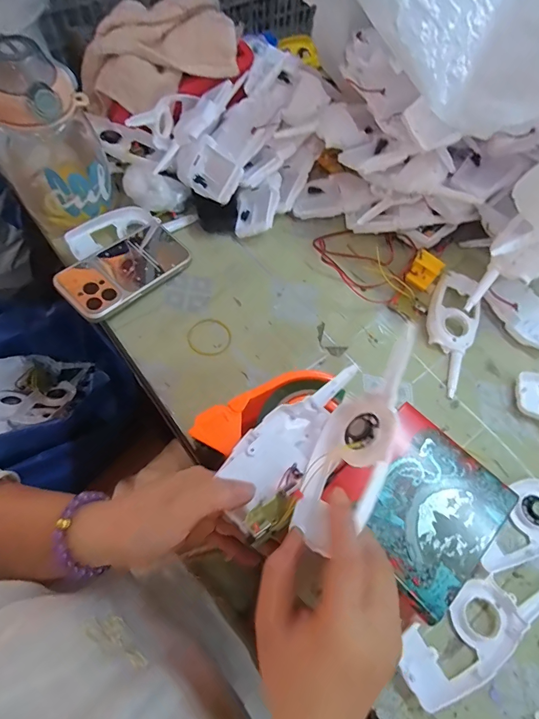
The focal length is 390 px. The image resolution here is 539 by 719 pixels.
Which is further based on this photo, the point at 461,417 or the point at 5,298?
the point at 5,298

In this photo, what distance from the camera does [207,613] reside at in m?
0.362

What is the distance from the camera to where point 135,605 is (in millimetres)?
312

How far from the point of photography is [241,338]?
44.4 cm

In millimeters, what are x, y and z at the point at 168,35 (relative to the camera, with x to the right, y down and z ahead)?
(-124, -399, 483)

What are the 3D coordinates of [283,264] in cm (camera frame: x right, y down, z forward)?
(1.8, -12.2, 50.1)

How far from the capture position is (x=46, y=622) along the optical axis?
231mm

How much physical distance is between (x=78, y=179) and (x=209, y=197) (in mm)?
154

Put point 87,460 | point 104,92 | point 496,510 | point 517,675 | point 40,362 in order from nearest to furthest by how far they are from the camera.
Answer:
point 496,510
point 517,675
point 104,92
point 87,460
point 40,362

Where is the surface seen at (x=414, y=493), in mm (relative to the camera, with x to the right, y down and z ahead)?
(107, 99, 283)

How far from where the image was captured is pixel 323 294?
0.480 metres

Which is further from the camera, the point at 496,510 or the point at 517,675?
the point at 517,675

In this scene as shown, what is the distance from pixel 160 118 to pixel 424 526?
521 millimetres

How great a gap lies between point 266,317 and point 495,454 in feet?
0.947

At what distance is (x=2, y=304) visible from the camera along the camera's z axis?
653 mm

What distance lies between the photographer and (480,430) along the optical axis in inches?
16.11

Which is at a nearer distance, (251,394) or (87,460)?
(251,394)

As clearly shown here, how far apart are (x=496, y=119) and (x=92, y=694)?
1.660ft

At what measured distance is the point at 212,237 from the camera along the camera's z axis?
511 mm

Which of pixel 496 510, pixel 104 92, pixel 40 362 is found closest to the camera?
pixel 496 510

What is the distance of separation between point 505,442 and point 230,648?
0.337 m

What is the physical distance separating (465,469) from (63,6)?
1060 millimetres

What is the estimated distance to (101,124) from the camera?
51.1cm
